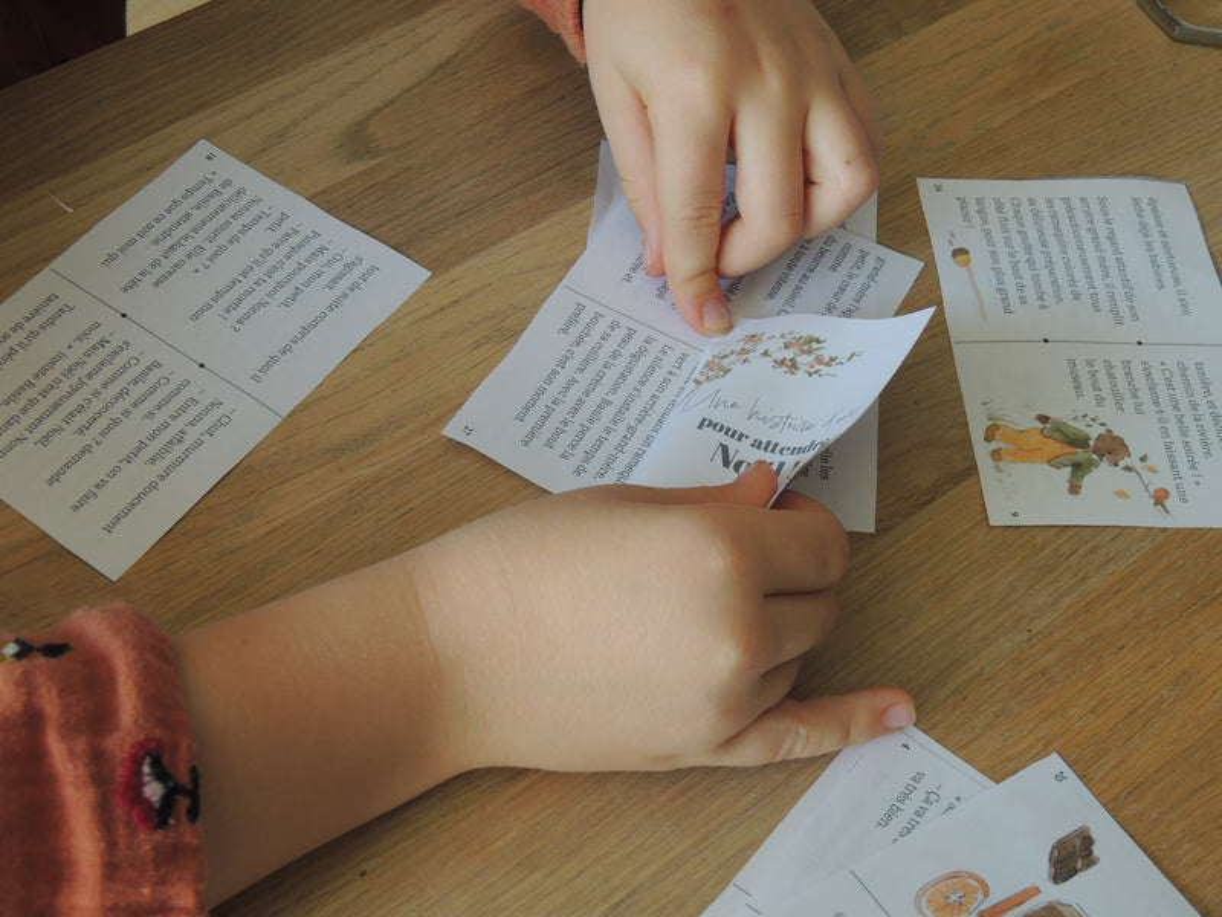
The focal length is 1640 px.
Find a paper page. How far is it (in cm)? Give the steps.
Pixel: (646, 350)
Edge pixels: (449, 433), (898, 254)
Apparent size = √((898 − 449)² + (433 − 254)²) = 483 px
Physical size ≈ 14.2 cm
Depth = focal length × physical size / apparent size = 1640 × 14.2 / 483 = 48.2 cm
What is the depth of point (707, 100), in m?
0.468
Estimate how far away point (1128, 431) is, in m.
0.464
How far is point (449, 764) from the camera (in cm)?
40.9
